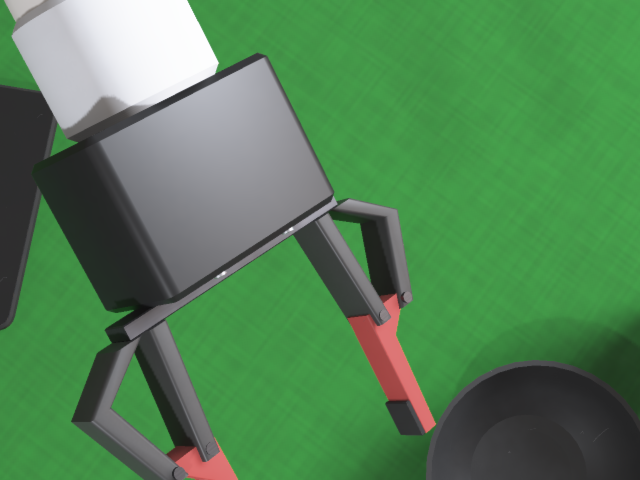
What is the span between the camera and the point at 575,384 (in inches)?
24.16

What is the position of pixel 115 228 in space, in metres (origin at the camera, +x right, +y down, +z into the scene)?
(-0.069, -0.004, 0.362)

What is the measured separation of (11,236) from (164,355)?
12.10 inches

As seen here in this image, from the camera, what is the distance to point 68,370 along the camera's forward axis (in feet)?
2.104

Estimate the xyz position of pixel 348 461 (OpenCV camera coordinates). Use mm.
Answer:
(17, 130, 633)

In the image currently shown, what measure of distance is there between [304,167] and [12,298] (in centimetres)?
30.7

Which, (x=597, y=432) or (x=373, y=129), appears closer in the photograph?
(x=597, y=432)

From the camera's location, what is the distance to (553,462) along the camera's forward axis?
2.064ft

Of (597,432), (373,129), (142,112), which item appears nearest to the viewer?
(142,112)

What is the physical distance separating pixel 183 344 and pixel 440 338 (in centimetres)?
15.4

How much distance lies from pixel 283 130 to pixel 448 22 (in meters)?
0.317

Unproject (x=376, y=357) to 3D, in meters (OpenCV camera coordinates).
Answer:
(0.023, 0.048, 0.441)

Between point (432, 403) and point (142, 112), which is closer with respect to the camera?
point (142, 112)

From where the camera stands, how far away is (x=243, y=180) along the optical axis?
0.381 m

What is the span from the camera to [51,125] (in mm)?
660

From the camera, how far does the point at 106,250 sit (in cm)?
37.4

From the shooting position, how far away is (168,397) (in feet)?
1.246

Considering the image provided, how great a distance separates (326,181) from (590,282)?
0.300 m

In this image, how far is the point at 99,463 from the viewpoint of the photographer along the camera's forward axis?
2.073 ft

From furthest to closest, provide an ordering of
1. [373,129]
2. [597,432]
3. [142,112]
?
[373,129] → [597,432] → [142,112]

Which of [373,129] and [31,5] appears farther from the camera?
[373,129]

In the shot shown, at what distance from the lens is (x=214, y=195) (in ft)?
1.225

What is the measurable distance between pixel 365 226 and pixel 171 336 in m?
0.111
